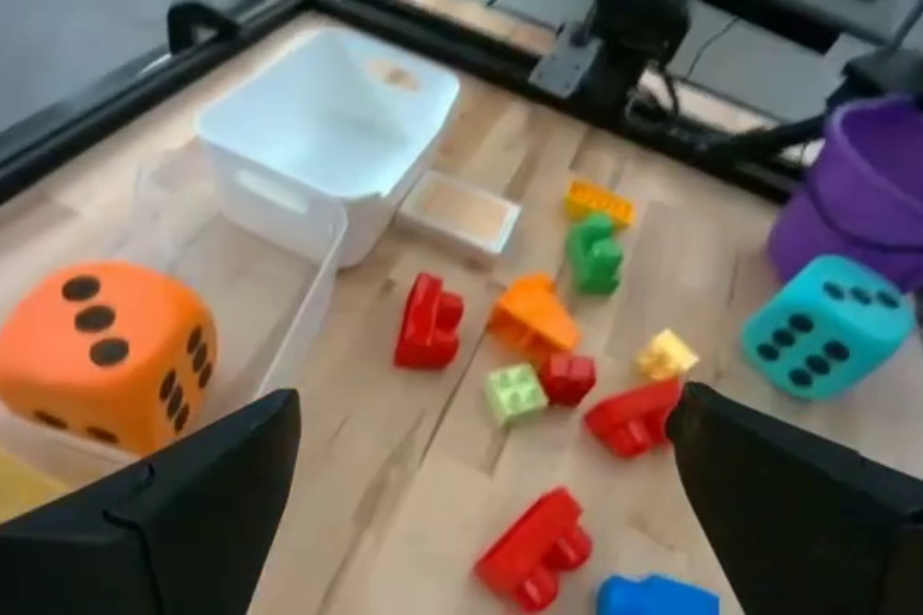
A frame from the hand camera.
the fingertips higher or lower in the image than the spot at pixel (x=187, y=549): Higher.
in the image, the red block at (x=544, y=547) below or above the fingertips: Below.
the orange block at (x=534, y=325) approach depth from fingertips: 26.8 cm.
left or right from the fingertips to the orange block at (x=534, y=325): Right.
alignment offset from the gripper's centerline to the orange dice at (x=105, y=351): Left: 16.6 cm, then down: 5.0 cm.
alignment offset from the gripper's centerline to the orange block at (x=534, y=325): Right: 5.9 cm, then down: 8.6 cm.
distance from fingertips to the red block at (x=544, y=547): 22.2 cm.
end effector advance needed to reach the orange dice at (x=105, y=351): 14.1 cm.
